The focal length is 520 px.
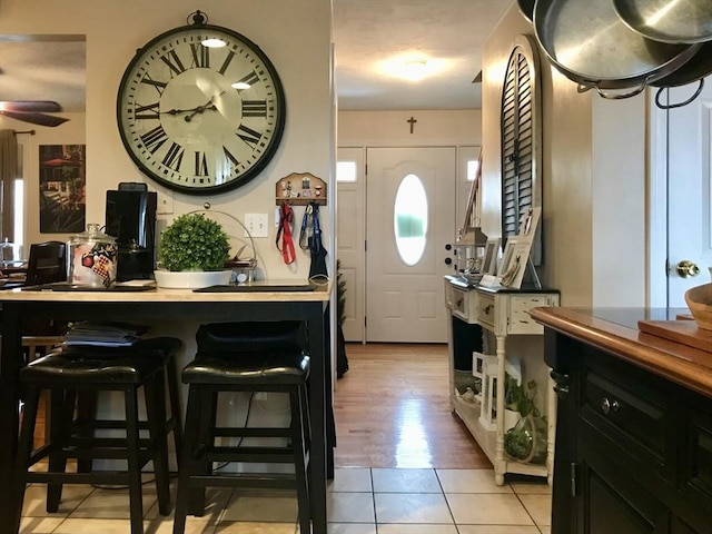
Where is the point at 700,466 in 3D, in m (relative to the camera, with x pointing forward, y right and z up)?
(0.79, 0.52, -0.30)

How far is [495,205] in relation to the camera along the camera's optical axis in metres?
3.30

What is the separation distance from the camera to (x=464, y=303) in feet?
9.29

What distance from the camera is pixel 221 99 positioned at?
7.59 feet

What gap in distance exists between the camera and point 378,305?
5.75 m

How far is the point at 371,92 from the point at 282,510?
13.2 feet

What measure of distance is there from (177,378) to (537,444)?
1.67 meters

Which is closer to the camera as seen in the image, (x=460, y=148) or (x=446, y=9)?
(x=446, y=9)

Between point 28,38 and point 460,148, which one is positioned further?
point 460,148

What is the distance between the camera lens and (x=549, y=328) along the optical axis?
1260 millimetres

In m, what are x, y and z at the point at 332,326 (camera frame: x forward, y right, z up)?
(2.85, -0.13, -0.33)

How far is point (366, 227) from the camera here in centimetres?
578

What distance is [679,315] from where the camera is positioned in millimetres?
1089

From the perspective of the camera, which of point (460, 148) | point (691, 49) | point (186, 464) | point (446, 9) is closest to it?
point (691, 49)

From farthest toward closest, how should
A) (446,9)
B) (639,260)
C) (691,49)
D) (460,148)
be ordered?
(460,148) > (446,9) > (639,260) > (691,49)

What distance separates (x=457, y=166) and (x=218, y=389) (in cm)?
453

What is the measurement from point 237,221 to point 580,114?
1.55 meters

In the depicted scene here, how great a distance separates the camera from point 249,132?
7.59ft

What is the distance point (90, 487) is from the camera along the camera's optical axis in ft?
7.48

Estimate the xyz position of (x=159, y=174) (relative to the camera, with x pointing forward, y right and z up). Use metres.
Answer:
(2.32, -0.88, 0.41)

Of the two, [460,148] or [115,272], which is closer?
[115,272]

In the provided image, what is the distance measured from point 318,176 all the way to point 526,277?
3.72 feet

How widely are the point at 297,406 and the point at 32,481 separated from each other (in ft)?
2.99
